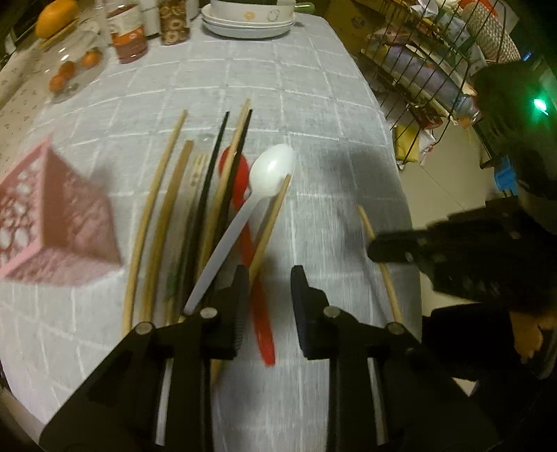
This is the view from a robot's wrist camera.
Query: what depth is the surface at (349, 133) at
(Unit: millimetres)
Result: 227
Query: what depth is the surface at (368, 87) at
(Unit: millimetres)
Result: 269
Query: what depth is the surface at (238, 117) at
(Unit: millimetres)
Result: 210
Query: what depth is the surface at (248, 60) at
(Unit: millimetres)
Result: 248
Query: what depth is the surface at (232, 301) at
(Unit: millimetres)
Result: 87
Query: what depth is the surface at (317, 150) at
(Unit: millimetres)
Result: 210
